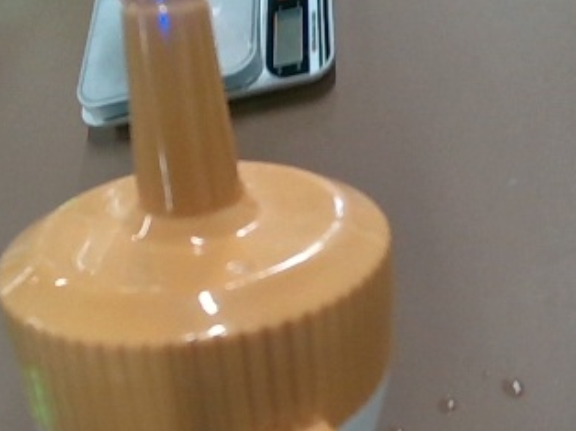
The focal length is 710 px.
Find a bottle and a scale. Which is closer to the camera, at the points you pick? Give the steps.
Bottle: at (197, 309), depth ≈ 7.2 cm
Scale: at (270, 2), depth ≈ 54.9 cm
Comparison: 7.2 < 54.9
Closer to the camera: bottle
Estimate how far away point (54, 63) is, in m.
0.629
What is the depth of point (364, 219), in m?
0.087
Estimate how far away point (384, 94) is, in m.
0.501
